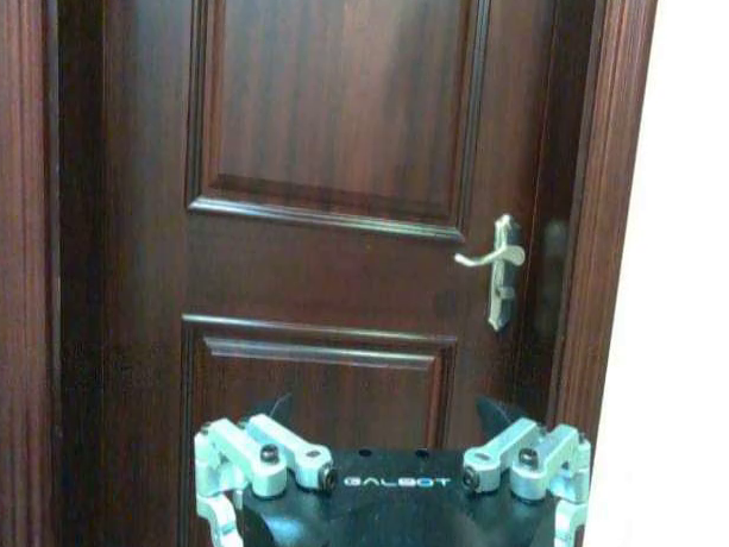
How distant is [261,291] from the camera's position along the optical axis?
25.01 inches

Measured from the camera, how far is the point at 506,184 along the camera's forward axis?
66.6cm

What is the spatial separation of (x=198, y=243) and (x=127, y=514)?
36.7cm

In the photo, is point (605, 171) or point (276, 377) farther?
point (276, 377)

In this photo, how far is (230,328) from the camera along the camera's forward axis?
0.636 m

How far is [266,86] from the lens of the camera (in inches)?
23.78

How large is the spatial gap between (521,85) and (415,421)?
469 mm

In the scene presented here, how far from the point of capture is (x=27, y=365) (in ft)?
1.642

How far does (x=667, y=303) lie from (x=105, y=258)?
889 mm

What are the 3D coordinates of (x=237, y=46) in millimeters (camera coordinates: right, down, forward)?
(-193, -259, 593)

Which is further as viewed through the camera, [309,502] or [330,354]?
[330,354]

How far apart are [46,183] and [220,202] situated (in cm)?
21.3

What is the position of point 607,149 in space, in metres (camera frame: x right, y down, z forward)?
(0.349, -0.134, 0.557)

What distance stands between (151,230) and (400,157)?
0.402 meters

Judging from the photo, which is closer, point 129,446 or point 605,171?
point 605,171

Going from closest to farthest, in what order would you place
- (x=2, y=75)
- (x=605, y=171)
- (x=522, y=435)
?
1. (x=522, y=435)
2. (x=2, y=75)
3. (x=605, y=171)

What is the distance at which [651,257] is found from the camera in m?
0.614

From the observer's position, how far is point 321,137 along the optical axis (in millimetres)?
622

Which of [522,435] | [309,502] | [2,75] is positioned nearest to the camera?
[309,502]

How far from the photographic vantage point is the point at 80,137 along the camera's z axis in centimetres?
52.5

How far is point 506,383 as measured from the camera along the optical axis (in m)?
0.699

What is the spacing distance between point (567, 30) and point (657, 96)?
153mm

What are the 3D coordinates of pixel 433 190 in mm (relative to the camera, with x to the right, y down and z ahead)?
(116, -104, 652)
